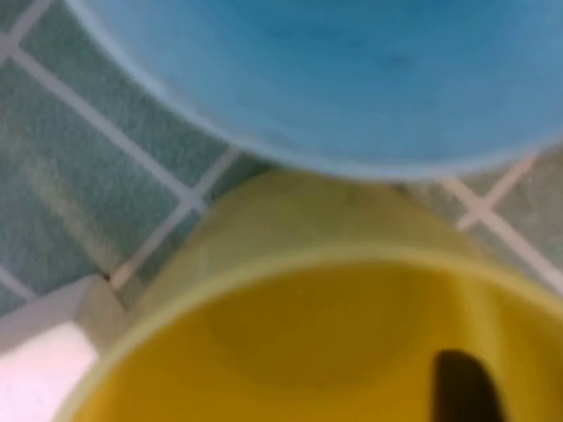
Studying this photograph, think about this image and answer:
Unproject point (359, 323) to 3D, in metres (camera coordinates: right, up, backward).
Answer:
(0.018, -0.026, -0.184)

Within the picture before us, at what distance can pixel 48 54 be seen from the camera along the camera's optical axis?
0.171 m

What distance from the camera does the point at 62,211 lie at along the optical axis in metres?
0.182

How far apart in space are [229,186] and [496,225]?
6.7cm

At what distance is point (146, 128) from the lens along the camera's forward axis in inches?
6.96

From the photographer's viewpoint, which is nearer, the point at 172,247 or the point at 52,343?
the point at 52,343

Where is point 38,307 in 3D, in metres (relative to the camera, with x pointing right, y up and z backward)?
(-0.055, -0.022, -0.179)

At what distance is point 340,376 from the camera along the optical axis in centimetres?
18.2

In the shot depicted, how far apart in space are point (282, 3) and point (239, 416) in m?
0.086

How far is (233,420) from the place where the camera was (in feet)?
0.541

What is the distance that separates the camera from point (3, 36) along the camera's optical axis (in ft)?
0.555

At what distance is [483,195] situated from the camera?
0.189 meters

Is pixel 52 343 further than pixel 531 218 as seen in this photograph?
No

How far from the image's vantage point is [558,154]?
18.7 centimetres

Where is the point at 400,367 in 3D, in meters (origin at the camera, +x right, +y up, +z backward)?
(0.027, -0.036, -0.179)

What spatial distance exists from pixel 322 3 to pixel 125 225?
6.9 centimetres

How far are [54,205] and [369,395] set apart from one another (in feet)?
0.276

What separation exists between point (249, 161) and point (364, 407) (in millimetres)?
60

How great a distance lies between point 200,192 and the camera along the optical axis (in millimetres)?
180

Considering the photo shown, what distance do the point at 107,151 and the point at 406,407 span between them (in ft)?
0.287

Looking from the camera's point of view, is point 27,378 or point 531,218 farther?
point 531,218
